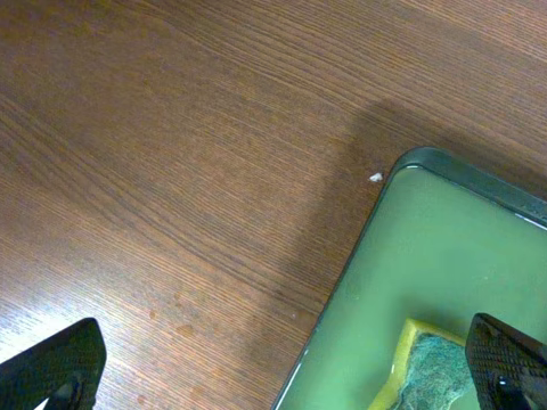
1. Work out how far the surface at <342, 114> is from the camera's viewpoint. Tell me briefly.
11.8 inches or so.
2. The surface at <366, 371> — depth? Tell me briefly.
Roughly 11.1 inches.
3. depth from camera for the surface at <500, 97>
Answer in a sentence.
The camera is 11.3 inches from the surface at <500, 97>.
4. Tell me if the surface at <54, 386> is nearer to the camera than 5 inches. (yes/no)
Yes
